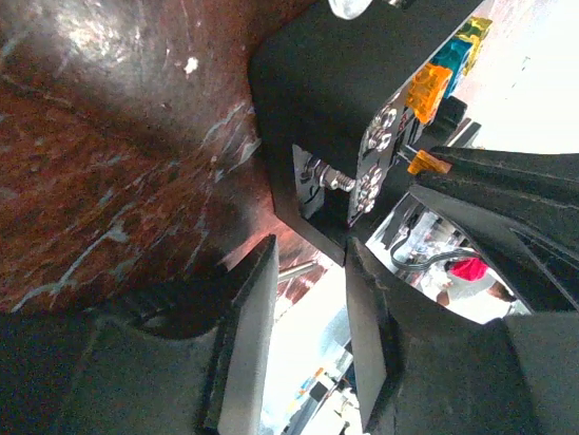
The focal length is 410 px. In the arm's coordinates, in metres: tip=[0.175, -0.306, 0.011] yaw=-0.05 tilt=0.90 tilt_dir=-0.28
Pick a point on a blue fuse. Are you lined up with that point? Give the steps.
Blue fuse: pixel (452, 57)
Where the gripper would land if lowered vertically: (295, 241)
Offset right in the image ≈ 0.054 m
Offset up in the image ≈ 0.056 m
Image right, in the arm's axes = (cos(yaw), sin(yaw)) = (cos(-0.05), sin(-0.05)) = (0.999, -0.050)
Image up, in the arm's axes = (-sin(yaw), cos(yaw)) = (0.050, 0.999)
Move = offset right × image right + offset up × image up = 0.054 × (0.999, -0.050) + 0.056 × (0.050, 0.999) = (0.057, 0.053) m
Target = tip + move = (0.175, -0.306) + (0.057, 0.053) = (0.232, -0.253) m
Distance to move = √(0.057² + 0.053²) = 0.078 m
Lined up (within 0.02 m)? 0.078 ≥ 0.02, so no
